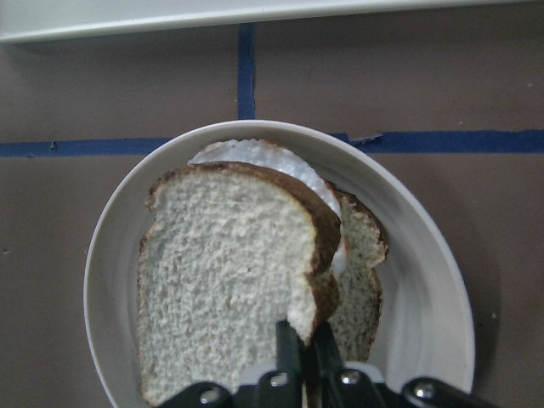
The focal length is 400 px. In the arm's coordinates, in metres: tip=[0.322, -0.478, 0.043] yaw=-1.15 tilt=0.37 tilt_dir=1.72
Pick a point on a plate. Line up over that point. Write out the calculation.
Plate: at (426, 331)
Where the gripper would land: (327, 314)
Offset right in the picture ~ 0.047 m
Offset up in the picture ~ 0.001 m
Picture right, in the arm's axes = (cos(yaw), sin(yaw)) = (cos(-1.15), sin(-1.15)) = (0.408, -0.913)
Picture up, in the arm's axes = (-sin(yaw), cos(yaw)) = (0.913, 0.408)
Move = offset right * picture right + offset up * picture up = 0.047 * (0.408, -0.913) + 0.001 * (0.913, 0.408) = (0.020, -0.043) m
New position = tip + move = (0.322, -0.478) + (0.020, -0.043) = (0.342, -0.521) m
Length of the move = sqrt(0.020**2 + (-0.043)**2) = 0.047 m
Already lined up (within 0.02 m)? 0.047 >= 0.02, so no
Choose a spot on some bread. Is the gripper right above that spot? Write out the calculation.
Bread: at (239, 246)
Where the gripper would land: (327, 314)
Offset right in the picture ~ -0.022 m
Offset up in the picture ~ 0.042 m
Picture right, in the arm's axes = (cos(yaw), sin(yaw)) = (cos(-1.15), sin(-1.15)) = (0.408, -0.913)
Picture up, in the arm's axes = (-sin(yaw), cos(yaw)) = (0.913, 0.408)
Move = offset right * picture right + offset up * picture up = -0.022 * (0.408, -0.913) + 0.042 * (0.913, 0.408) = (0.029, 0.037) m
New position = tip + move = (0.322, -0.478) + (0.029, 0.037) = (0.351, -0.441) m
Length of the move = sqrt(0.029**2 + 0.037**2) = 0.047 m
Lined up (within 0.02 m)? 0.047 >= 0.02, so no
